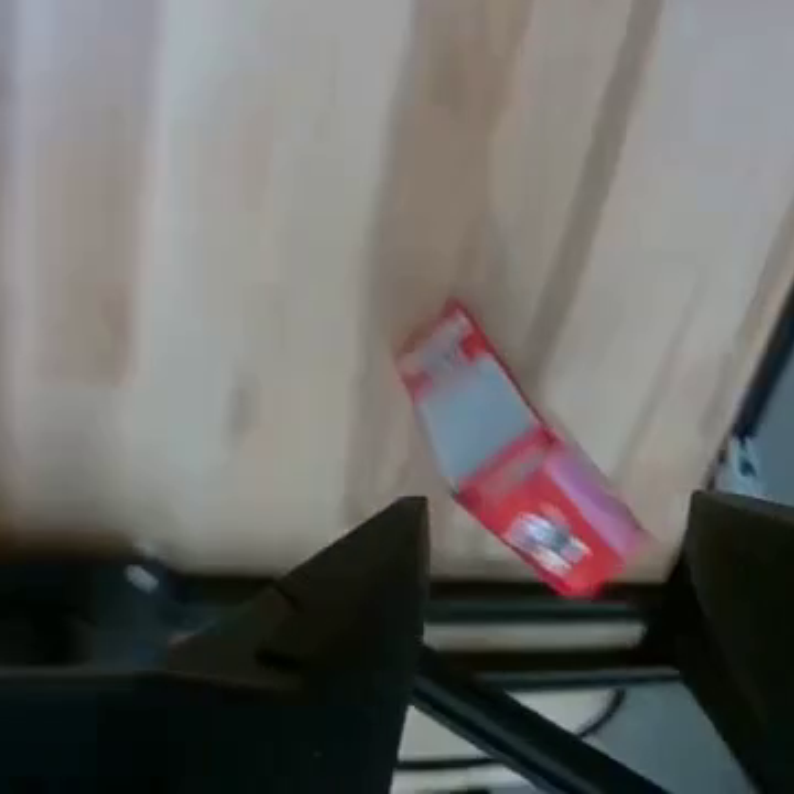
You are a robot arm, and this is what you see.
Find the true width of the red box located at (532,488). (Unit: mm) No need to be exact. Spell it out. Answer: Forty millimetres.
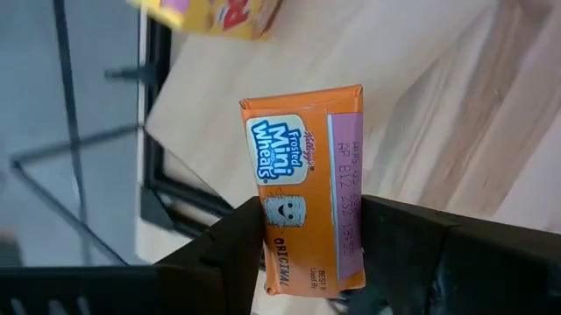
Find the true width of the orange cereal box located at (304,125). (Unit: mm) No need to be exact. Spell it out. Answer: Thirty-four millimetres.
